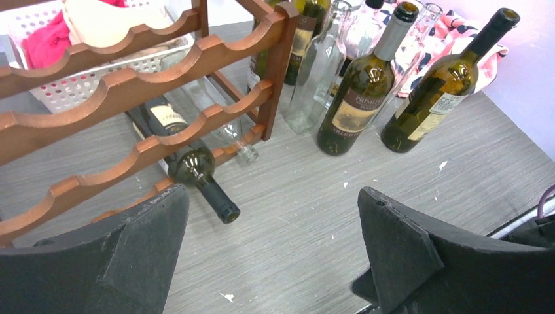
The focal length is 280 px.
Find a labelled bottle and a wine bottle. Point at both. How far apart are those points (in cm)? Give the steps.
Labelled bottle: pixel (190, 165), depth: about 41.5 cm
Wine bottle: pixel (446, 85), depth: about 44.3 cm
Gap in the image plane: about 41.4 cm
Depth gap = 44.3 - 41.5 = 2.8 cm
Distance = sqrt(gap in the image plane^2 + depth gap^2) = sqrt(41.4^2 + 2.8^2) = 41.5 cm
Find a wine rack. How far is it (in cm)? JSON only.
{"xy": [29, 131], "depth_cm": 22.5}
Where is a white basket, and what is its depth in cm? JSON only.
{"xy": [62, 94], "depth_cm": 48.6}
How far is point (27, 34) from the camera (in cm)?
55.1
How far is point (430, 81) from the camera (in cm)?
46.1
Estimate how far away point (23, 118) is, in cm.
22.3
